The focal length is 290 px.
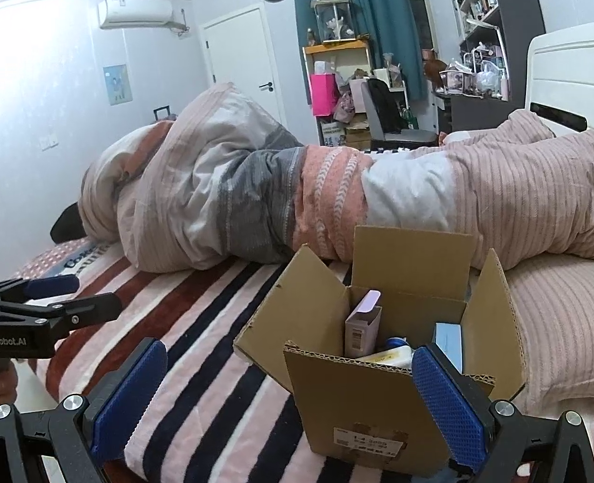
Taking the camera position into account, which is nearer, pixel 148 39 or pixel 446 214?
pixel 446 214

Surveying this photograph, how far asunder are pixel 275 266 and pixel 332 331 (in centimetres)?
31.8

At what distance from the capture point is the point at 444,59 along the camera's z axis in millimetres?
2213

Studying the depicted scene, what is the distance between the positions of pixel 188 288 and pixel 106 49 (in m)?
2.815

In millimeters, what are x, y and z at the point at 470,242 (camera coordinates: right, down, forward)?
(179, -1, 264)

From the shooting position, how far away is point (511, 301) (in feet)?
0.560

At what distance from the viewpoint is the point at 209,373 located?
0.366 m

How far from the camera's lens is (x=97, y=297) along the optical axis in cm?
15.8

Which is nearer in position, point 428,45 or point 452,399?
point 452,399

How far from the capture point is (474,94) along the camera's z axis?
1.207m

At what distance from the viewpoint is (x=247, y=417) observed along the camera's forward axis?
0.297m

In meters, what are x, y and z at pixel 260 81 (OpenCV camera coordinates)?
(-0.416, -1.879, 3.067)

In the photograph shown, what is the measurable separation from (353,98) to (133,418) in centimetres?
282.2

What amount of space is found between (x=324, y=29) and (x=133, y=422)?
3152 millimetres

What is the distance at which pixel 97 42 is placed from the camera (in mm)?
1766

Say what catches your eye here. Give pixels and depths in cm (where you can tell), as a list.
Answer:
- cream bottle [387,356]: 28.8 cm
- pink carton [363,327]: 29.0 cm
- open cardboard box [363,410]: 17.1 cm
- pink pillow [582,315]

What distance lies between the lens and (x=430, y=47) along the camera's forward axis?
2213 mm
